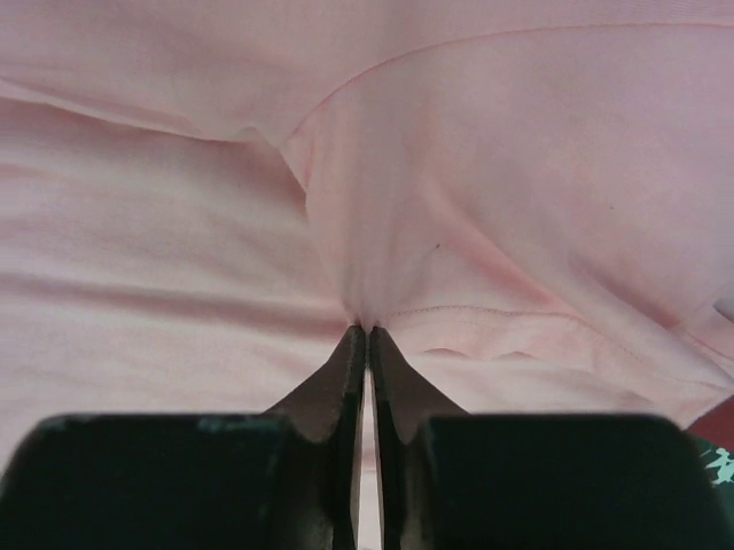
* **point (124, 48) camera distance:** 113 millimetres.
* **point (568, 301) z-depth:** 173 millimetres.
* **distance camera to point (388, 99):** 127 millimetres.
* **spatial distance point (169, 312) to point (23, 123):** 72 millimetres.
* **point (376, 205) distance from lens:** 144 millimetres.
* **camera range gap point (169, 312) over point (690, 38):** 39 millimetres.
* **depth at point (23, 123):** 123 millimetres.
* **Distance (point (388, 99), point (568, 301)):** 104 millimetres.
